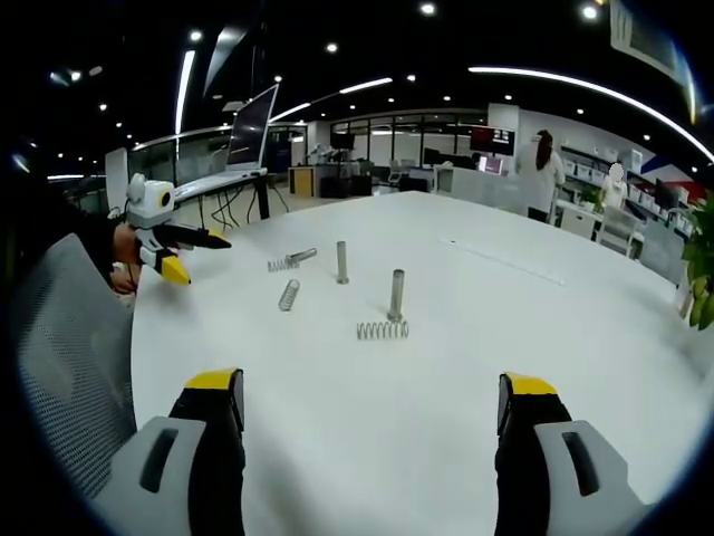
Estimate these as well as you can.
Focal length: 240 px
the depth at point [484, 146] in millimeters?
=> Approximately 2612 millimetres
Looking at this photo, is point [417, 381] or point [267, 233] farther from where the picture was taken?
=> Point [267, 233]
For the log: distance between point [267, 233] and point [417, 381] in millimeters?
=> Approximately 480 millimetres
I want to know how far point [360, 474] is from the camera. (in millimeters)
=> Approximately 111 millimetres
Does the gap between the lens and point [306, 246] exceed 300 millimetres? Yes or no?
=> Yes
